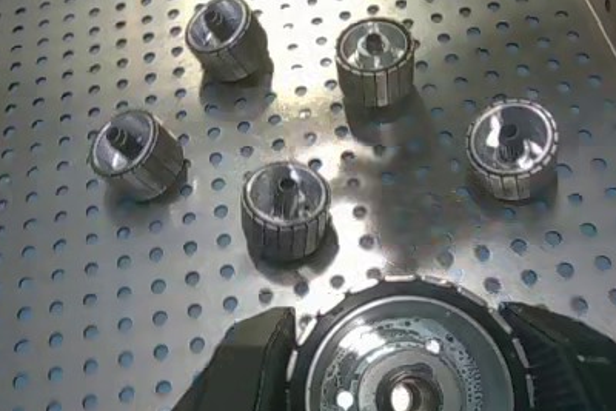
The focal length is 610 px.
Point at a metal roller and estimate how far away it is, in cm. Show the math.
Position in the image: (374, 46)
Opposite edges: (374, 19), (374, 106)
Size in the image = 106 - 19 = 87 px
True size ~ 4.0 cm
Depth = focal length * true size / size in the image = 610 * 4.0 / 87 = 28.0 cm
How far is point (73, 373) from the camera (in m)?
0.252
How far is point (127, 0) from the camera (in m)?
0.343
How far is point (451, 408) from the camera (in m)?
0.087
